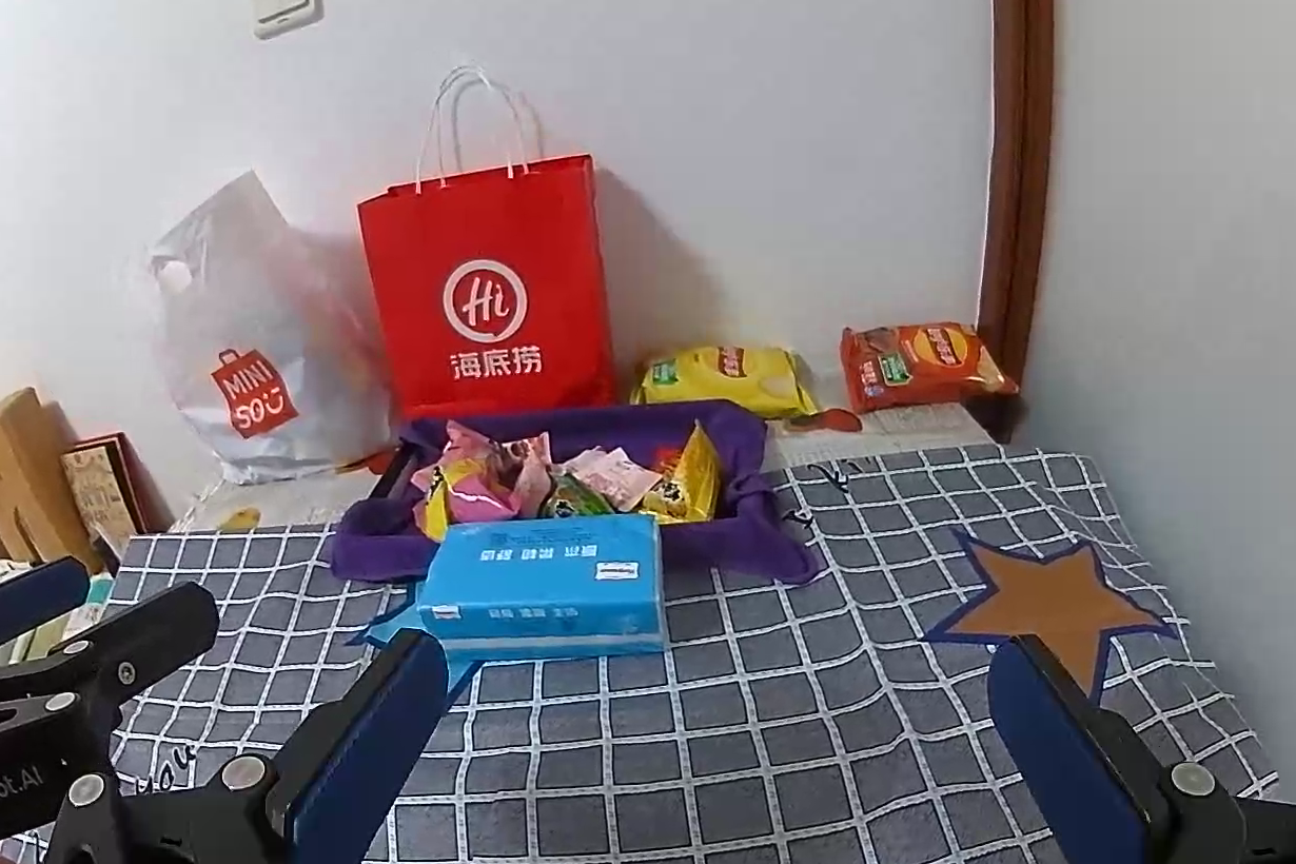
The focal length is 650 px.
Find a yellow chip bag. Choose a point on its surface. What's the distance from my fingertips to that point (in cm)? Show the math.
Where the fingertips would meet: pixel (724, 631), depth ≈ 12.9 cm
Yellow chip bag: pixel (761, 378), depth ≈ 68.0 cm
Ahead = object depth - fingertip depth = 68.0 - 12.9 = 55.1 cm
Right of the fingertips ≈ 4.3 cm
Down from the fingertips ≈ -11.4 cm
Distance = sqrt(ahead^2 + right^2 + down^2) = sqrt(55.1^2 + 4.3^2 + (-11.4)^2) = 56.4 cm
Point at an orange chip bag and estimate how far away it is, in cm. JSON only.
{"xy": [907, 365], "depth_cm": 69.8}
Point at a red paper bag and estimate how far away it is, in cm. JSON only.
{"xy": [486, 264], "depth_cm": 56.3}
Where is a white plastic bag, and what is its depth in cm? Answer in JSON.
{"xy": [270, 369], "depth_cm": 53.6}
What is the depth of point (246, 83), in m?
0.488
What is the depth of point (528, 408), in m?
0.642
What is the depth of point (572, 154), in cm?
61.3
